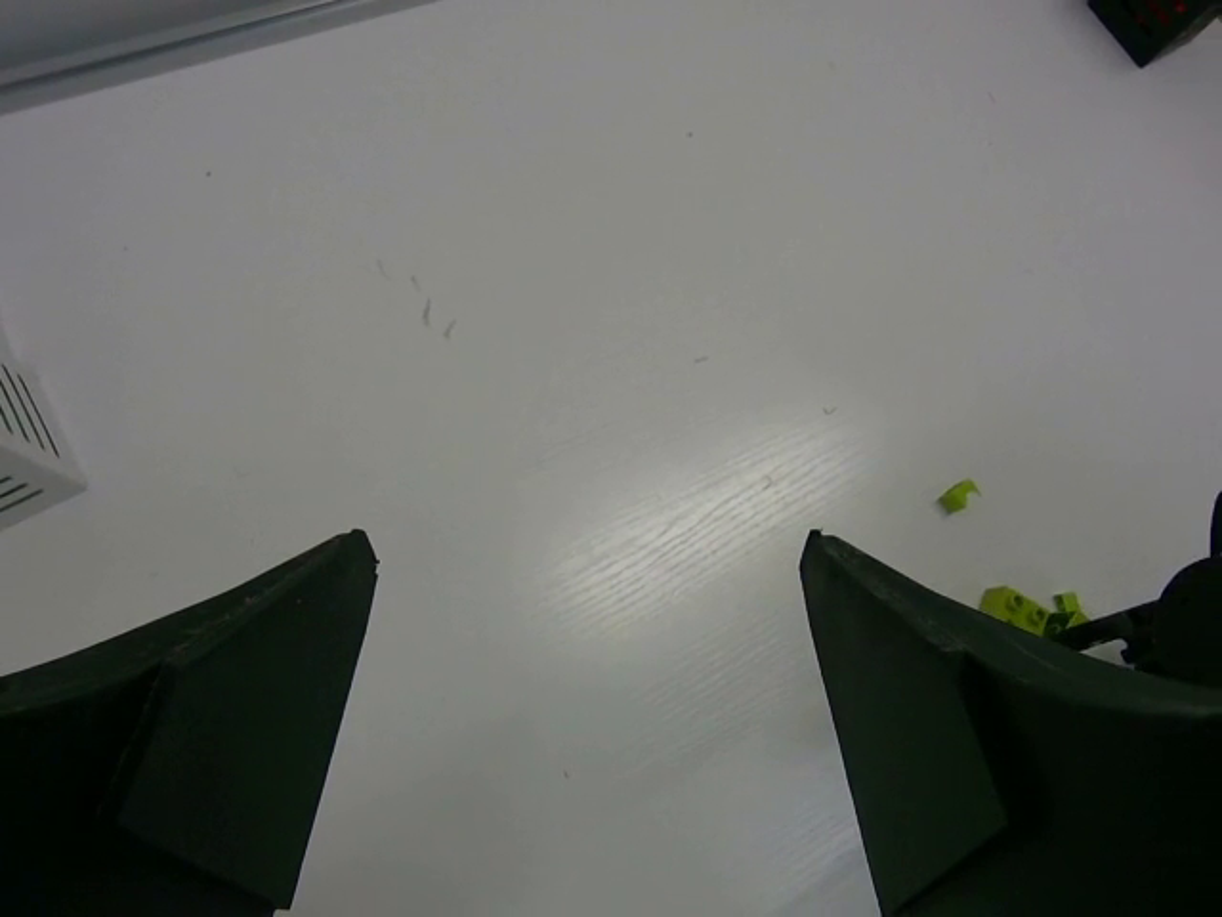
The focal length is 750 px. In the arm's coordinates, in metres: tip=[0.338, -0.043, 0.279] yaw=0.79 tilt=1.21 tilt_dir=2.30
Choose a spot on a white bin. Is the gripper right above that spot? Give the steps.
White bin: pixel (29, 449)
Spot straight below the gripper: (534, 657)
Offset right in the image ≈ -0.239 m
Offset up in the image ≈ 0.089 m
Image right, in the arm's axes = (cos(yaw), sin(yaw)) = (cos(0.79), sin(0.79)) = (0.704, 0.710)
Image up, in the arm's axes = (-sin(yaw), cos(yaw)) = (-0.710, 0.704)
Move = offset right * image right + offset up * image up = -0.239 * (0.704, 0.710) + 0.089 * (-0.710, 0.704) = (-0.231, -0.107) m
Target = tip + move = (0.338, -0.043) + (-0.231, -0.107) = (0.107, -0.150) m
Distance to move = sqrt((-0.231)^2 + (-0.107)^2) = 0.255 m
Lined up (within 0.02 m)? 0.255 >= 0.02, so no
